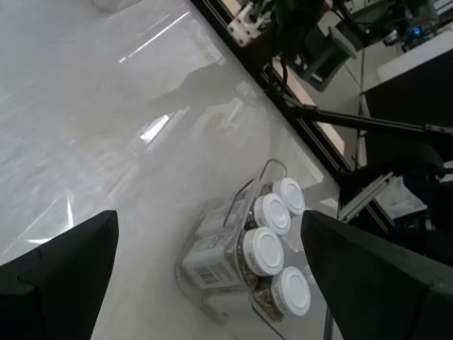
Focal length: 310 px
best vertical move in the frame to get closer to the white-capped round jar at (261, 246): down
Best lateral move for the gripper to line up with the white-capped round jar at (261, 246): right.
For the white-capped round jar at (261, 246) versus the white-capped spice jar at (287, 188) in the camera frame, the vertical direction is down.
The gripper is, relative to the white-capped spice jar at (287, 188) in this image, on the left.
